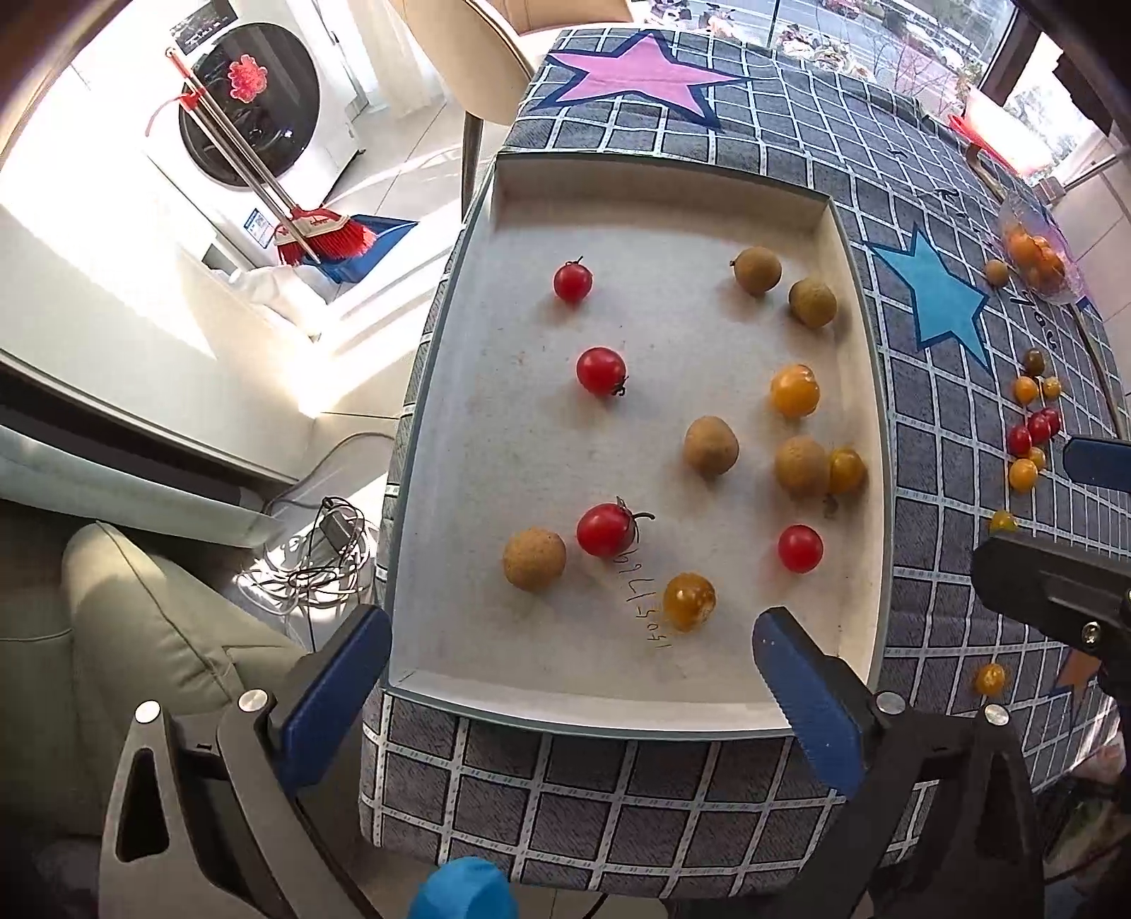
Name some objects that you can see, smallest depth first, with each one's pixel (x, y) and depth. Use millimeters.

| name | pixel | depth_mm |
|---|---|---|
| brown round fruit | [689, 599] | 170 |
| brown round fruit | [534, 558] | 171 |
| red cherry tomato | [800, 548] | 171 |
| brown round fruit | [801, 467] | 173 |
| red cherry tomato | [605, 530] | 174 |
| brown round fruit | [847, 472] | 176 |
| brown round fruit | [711, 447] | 177 |
| brown round fruit | [795, 394] | 181 |
| red cherry tomato | [601, 370] | 189 |
| brown round fruit | [811, 301] | 192 |
| brown round fruit | [757, 270] | 196 |
| red cherry tomato | [572, 281] | 204 |
| red broom | [331, 235] | 739 |

